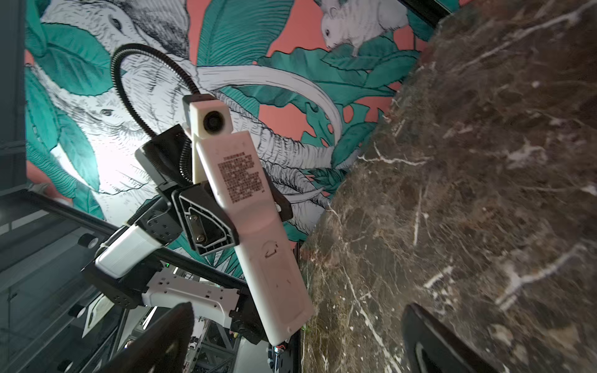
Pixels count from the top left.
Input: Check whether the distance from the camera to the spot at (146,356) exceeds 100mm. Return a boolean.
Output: False
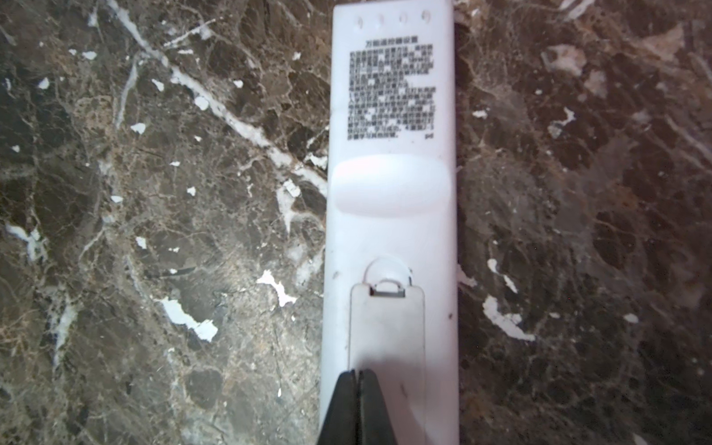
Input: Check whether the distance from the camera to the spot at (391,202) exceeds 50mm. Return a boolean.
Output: True
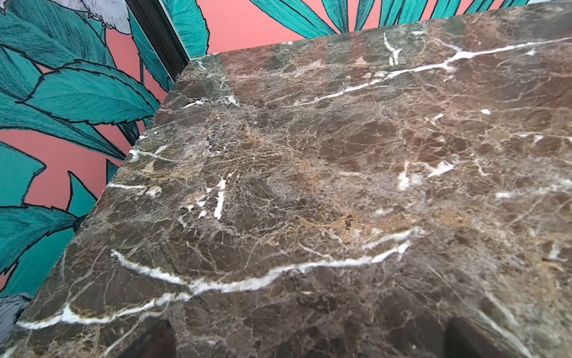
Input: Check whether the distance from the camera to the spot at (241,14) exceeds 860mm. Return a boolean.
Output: False
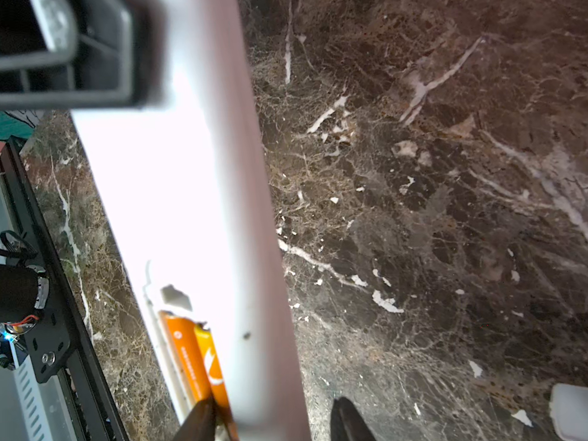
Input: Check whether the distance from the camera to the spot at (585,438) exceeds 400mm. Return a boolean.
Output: False
